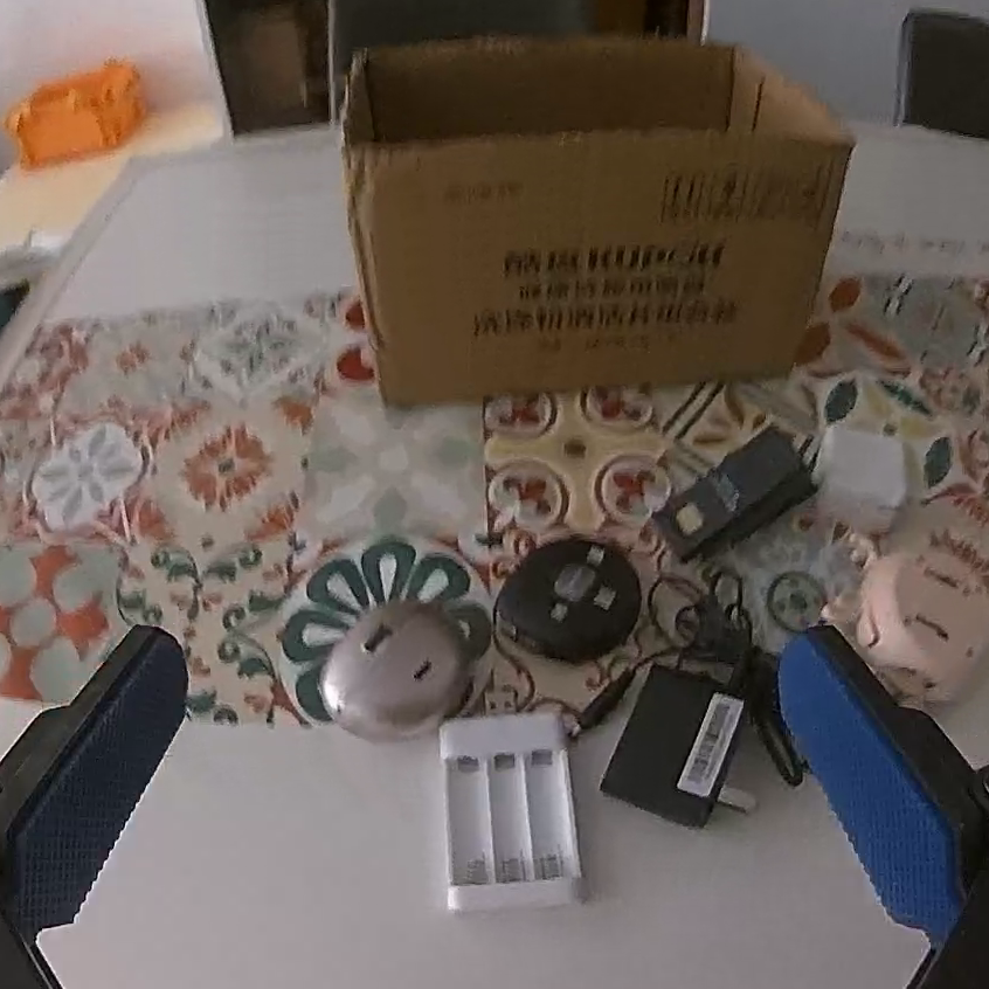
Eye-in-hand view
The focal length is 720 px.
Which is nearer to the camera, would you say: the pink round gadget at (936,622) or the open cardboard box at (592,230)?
pink round gadget
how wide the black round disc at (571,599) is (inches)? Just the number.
2.2
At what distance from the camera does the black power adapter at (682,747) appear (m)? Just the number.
0.225
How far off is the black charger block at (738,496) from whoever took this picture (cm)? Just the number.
28.7
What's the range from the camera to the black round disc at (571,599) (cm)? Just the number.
27.3
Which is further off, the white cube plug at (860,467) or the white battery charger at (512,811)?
white cube plug
